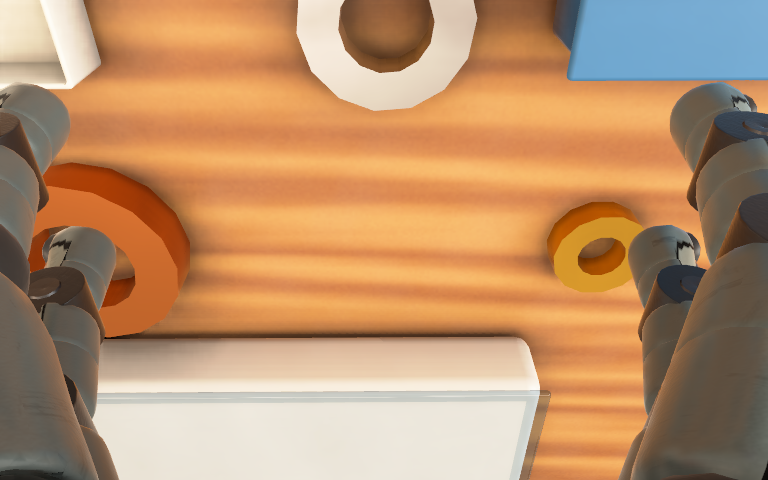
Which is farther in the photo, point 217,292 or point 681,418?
point 217,292

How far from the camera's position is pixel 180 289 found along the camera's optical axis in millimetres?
362

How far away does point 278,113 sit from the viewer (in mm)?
317

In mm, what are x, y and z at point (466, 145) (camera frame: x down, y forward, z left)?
(-55, 329, -48)

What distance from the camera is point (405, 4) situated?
284 millimetres

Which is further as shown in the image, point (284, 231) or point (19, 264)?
point (284, 231)

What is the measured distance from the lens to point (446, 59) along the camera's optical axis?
278 mm

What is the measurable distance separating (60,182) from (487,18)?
248 millimetres

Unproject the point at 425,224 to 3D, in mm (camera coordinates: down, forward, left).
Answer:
(-10, 361, -26)

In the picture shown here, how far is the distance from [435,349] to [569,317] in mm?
100

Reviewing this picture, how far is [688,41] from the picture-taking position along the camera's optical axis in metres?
0.241

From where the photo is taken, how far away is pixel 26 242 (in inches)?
3.43

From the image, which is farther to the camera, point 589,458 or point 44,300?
point 589,458

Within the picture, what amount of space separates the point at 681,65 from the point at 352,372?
26.1cm

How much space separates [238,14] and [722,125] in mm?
247

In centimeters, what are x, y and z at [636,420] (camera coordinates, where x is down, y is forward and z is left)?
(15.2, 47.7, -21.3)

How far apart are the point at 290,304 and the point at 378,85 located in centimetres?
17.9

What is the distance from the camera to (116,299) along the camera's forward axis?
366mm

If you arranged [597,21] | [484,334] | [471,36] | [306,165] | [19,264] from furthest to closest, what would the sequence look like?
[484,334] → [306,165] → [471,36] → [597,21] → [19,264]

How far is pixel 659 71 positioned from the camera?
24.9 cm

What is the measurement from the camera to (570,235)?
0.344 m

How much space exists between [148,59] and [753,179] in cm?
29.2

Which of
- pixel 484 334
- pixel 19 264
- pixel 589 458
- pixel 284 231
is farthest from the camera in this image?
pixel 589 458
